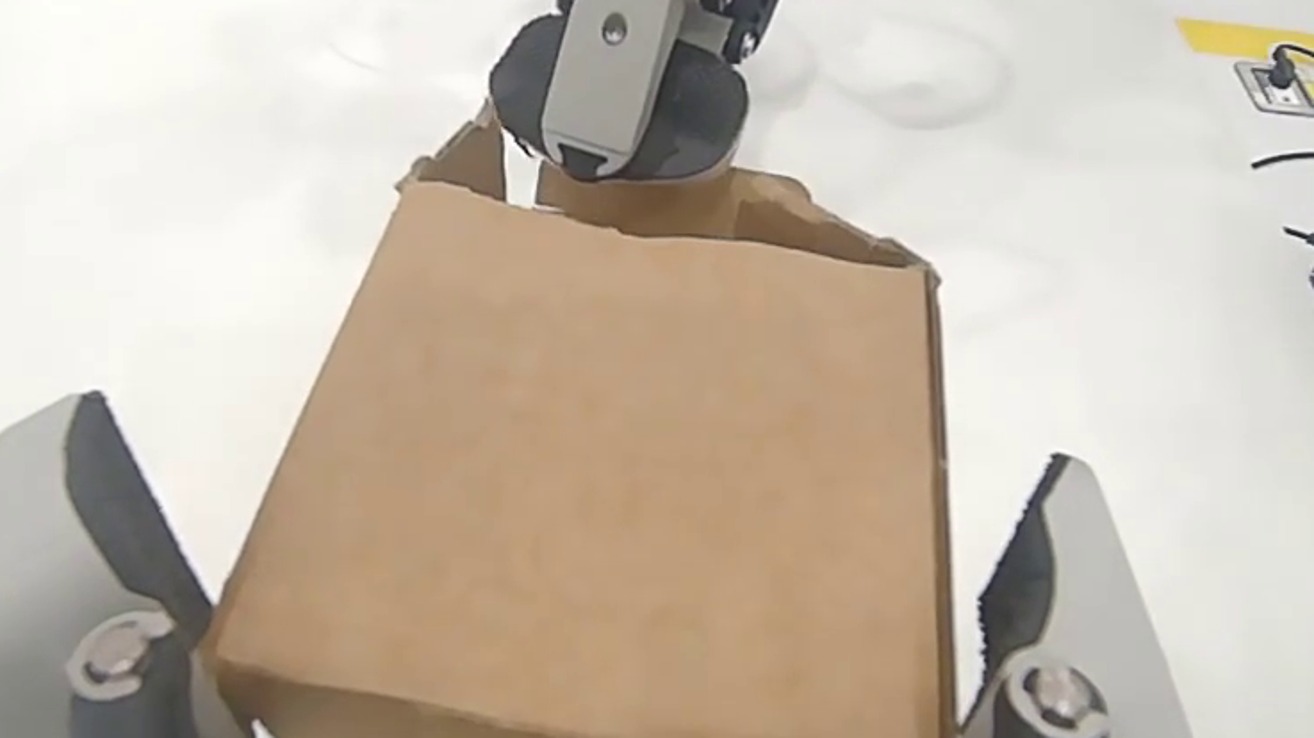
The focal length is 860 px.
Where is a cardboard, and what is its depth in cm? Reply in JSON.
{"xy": [591, 564], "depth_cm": 9.6}
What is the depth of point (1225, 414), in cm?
21.7
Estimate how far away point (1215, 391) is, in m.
0.22
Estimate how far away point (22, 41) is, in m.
0.29
